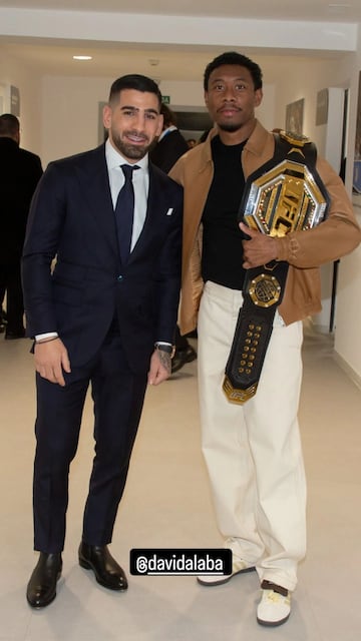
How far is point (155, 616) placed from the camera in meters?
2.73

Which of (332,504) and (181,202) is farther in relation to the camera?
(332,504)

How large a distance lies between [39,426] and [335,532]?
1326mm

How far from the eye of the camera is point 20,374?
588 cm

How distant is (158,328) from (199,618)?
2.91 feet

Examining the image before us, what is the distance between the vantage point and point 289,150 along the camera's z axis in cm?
259

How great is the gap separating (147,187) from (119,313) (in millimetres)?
381

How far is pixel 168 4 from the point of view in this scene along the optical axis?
5.63 meters

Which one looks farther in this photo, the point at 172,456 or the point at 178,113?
the point at 178,113

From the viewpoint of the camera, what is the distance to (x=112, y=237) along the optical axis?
2.54m

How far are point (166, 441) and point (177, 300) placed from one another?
1859mm

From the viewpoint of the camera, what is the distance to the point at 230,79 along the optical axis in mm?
2611

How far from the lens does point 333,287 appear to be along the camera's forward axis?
7734 millimetres

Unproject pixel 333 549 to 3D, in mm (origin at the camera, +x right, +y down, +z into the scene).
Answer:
(553, 828, 3262)

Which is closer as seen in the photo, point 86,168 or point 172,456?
point 86,168

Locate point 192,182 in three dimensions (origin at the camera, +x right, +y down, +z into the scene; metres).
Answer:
(0.03, -0.42, 2.73)

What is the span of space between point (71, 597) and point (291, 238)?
4.30 ft

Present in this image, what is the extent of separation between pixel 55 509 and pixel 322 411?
2721 millimetres

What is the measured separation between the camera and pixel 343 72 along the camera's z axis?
22.2 feet

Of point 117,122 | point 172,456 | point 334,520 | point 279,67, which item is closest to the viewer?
point 117,122

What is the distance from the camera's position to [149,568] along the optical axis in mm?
2918

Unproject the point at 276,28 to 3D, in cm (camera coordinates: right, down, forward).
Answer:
(65, -198, 612)

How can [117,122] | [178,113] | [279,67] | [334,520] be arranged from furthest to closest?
[178,113] > [279,67] > [334,520] > [117,122]
